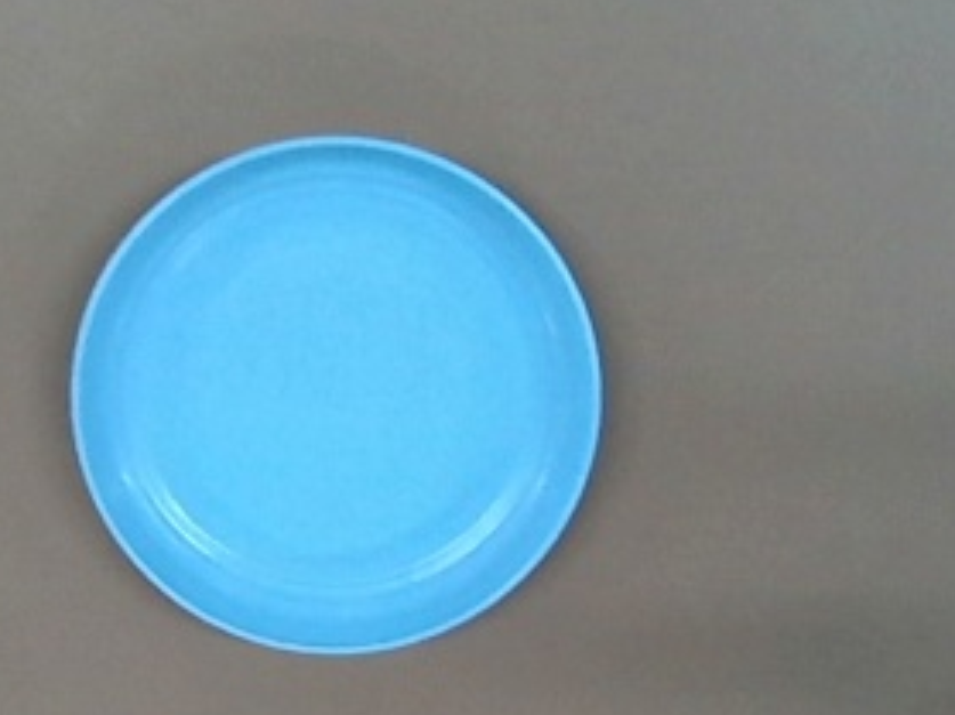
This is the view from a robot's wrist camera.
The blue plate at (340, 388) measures 19.8 cm across.
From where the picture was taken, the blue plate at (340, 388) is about 51.0 cm away.
